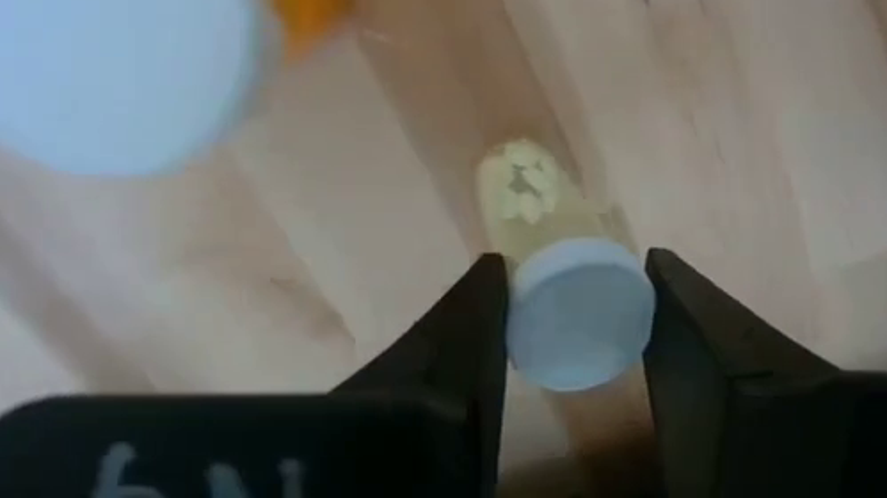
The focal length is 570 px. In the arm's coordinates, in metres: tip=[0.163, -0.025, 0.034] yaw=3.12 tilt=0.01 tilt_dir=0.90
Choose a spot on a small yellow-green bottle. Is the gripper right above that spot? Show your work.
Small yellow-green bottle: pixel (544, 214)
Spot straight below the gripper: (559, 278)
Error right in the image: about -0.002 m
Error up in the image: about 0.009 m
Image right, in the arm's axes = (cos(yaw), sin(yaw)) = (cos(3.12), sin(3.12)) = (-1.000, 0.022)
Image up, in the arm's axes = (-sin(yaw), cos(yaw)) = (-0.022, -1.000)
Move = error right * image right + error up * image up = -0.002 * (-1.000, 0.022) + 0.009 * (-0.022, -1.000) = (0.002, -0.009) m
Goal = tip + move = (0.163, -0.025) + (0.002, -0.009) = (0.165, -0.034) m
Distance to move = sqrt(0.002^2 + (-0.009)^2) = 0.009 m
Lined up (within 0.02 m)? 0.009 < 0.02, so yes
